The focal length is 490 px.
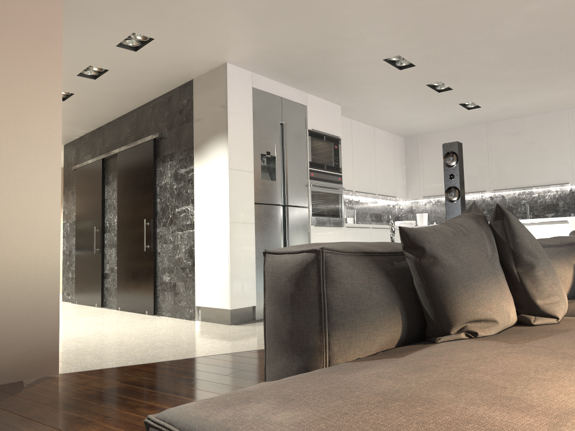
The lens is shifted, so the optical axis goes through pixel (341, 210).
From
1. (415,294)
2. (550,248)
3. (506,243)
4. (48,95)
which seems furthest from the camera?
(48,95)

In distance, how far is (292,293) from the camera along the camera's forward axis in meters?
1.32

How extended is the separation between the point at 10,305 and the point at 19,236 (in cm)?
38

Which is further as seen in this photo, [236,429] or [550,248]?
[550,248]

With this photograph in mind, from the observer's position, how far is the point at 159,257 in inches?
218

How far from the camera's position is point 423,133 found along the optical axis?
7.96 meters

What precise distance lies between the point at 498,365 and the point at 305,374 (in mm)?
413

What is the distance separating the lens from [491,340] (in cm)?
126

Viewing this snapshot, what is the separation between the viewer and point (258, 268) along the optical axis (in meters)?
4.90

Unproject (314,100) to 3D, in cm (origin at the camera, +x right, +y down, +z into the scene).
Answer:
(-33, -130, 584)

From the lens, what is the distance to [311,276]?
1298 mm

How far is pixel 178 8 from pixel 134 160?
2.81m

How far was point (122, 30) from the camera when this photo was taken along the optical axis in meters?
3.99

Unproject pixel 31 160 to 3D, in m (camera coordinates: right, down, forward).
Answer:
(-1.80, -0.29, 2.87)

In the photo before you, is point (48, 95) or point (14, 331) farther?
point (48, 95)

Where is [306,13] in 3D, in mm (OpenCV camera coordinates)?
(-272, -1524, 3811)

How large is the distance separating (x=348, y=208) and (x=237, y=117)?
2.59 meters

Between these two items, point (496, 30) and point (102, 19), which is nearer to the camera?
point (102, 19)

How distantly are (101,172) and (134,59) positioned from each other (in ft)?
8.71

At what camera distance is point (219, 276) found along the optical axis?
4.70 metres

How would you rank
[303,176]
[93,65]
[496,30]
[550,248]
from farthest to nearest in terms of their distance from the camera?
[303,176]
[93,65]
[496,30]
[550,248]

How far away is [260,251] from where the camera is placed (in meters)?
4.94

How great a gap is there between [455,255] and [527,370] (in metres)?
0.44
